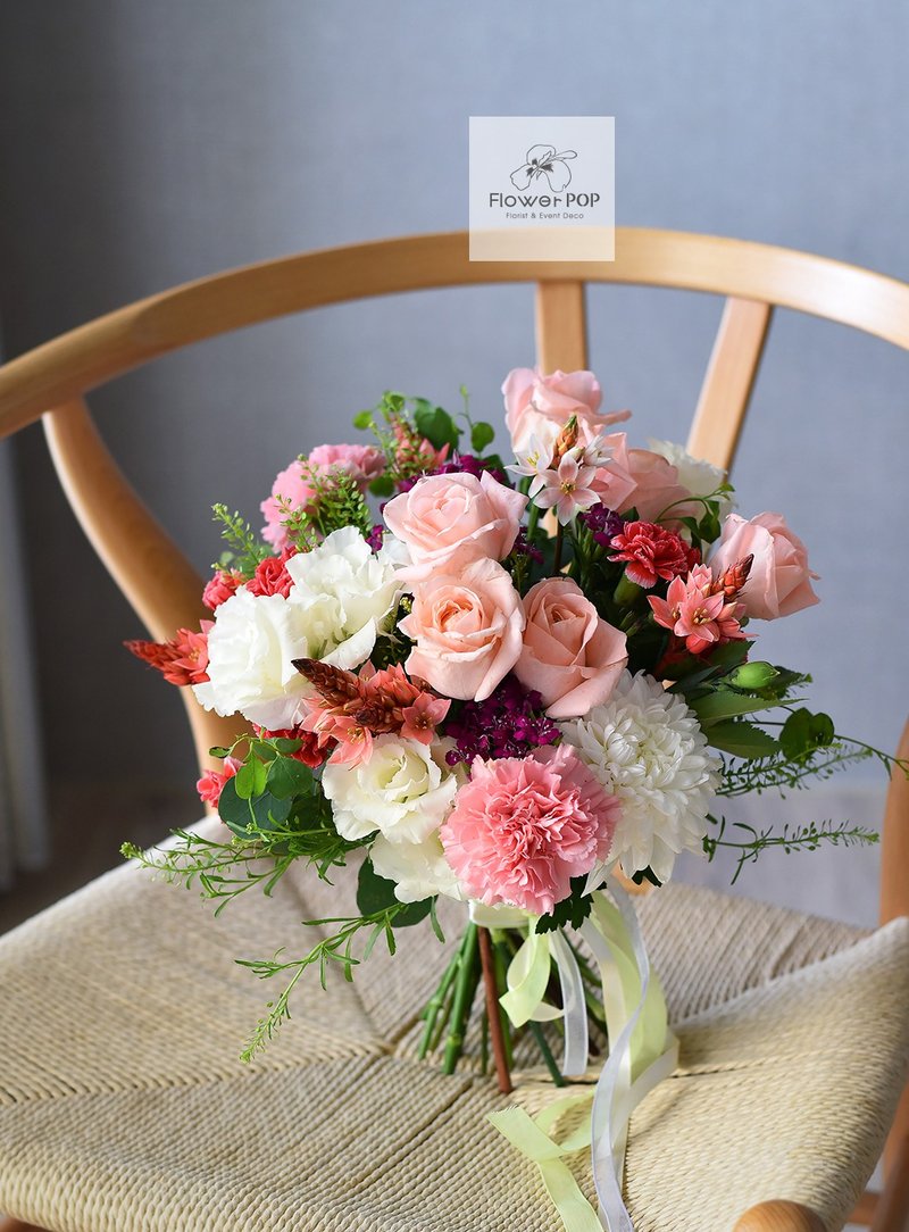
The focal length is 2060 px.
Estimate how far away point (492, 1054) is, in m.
1.08
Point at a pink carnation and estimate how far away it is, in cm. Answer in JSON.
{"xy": [528, 827], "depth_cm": 83.3}
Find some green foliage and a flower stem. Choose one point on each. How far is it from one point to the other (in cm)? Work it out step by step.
Green foliage: at (323, 962), depth ≈ 87.9 cm
Flower stem: at (494, 1013), depth ≈ 104.1 cm
Offset in the image plane ≈ 9.3 cm
Depth offset = 104.1 − 87.9 = 16.2 cm
Total distance = √(offset in the image plane² + depth offset²) = √(9.3² + 16.2²) = 18.7 cm
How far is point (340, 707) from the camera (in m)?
0.85
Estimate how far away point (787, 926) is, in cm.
118.0
